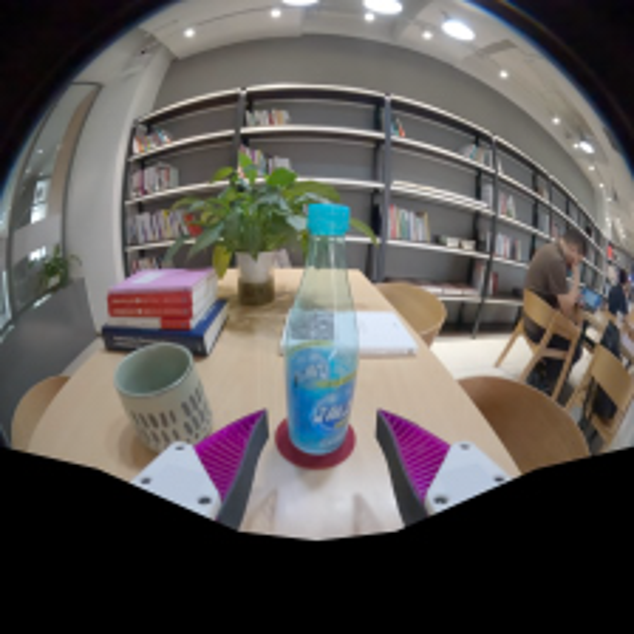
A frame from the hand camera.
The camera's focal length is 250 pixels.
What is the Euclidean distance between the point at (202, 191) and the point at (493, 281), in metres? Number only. 2.83
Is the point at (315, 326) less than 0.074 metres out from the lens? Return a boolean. false
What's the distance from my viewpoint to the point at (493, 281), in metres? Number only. 1.98
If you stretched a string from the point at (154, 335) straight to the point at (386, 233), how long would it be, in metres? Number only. 1.67
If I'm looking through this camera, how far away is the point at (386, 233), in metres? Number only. 1.69
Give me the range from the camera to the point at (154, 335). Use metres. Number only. 0.36
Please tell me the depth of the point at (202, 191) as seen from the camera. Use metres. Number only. 1.72
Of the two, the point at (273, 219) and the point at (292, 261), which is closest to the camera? point at (273, 219)
